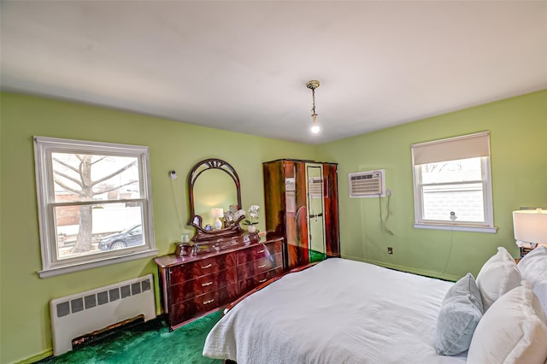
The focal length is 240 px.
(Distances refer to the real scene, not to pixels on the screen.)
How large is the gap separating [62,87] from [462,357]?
11.1 ft

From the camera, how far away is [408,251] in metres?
3.72

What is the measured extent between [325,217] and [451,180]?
79.5 inches

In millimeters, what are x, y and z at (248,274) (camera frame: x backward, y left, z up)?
(-3252, 348, -1280)

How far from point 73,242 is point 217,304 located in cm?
170

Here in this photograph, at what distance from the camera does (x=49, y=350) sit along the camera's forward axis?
2195mm

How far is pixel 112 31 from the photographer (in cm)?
140

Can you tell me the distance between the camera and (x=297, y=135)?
4152mm

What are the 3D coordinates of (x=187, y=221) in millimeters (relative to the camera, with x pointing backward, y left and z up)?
(-3174, 1157, -535)

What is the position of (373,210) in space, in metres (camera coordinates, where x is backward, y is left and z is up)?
(-4.14, -1.75, -0.50)

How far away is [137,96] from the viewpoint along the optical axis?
2.31 meters

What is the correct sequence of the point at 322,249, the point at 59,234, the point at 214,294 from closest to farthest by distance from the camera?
the point at 59,234 < the point at 214,294 < the point at 322,249

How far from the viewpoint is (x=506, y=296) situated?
1211mm

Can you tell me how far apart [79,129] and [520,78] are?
14.5 ft

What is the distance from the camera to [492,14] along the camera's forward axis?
1.39 meters

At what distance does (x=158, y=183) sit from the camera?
296 cm

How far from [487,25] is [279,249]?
11.0 feet

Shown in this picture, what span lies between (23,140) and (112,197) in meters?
0.89

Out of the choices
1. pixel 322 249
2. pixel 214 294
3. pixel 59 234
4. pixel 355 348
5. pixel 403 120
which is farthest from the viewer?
pixel 322 249

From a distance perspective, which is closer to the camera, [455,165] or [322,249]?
[455,165]

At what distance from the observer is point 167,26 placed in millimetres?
1392

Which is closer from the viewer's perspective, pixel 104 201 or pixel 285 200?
pixel 104 201

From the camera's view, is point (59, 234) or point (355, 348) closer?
point (355, 348)
